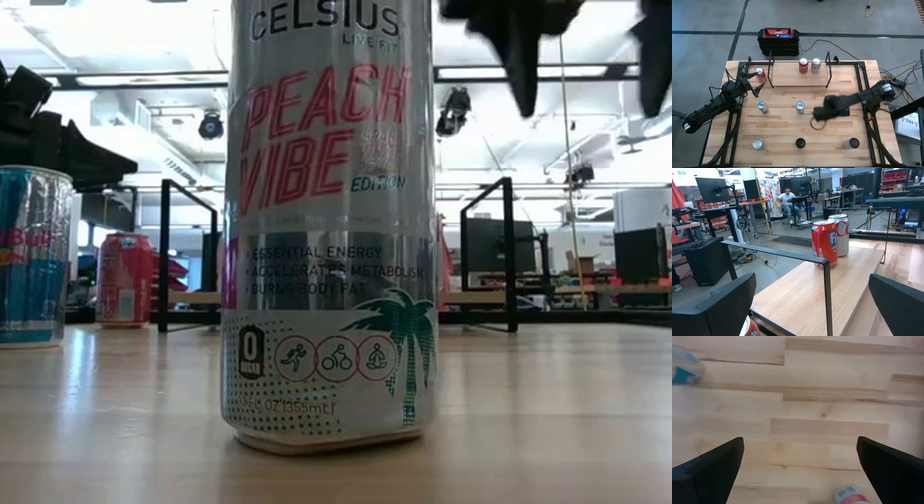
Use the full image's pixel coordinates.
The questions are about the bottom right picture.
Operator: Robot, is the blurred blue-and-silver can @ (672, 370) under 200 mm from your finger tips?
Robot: No
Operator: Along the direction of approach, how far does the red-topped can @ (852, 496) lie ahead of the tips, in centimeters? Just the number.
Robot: 11
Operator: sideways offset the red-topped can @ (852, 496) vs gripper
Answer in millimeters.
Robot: right by 107
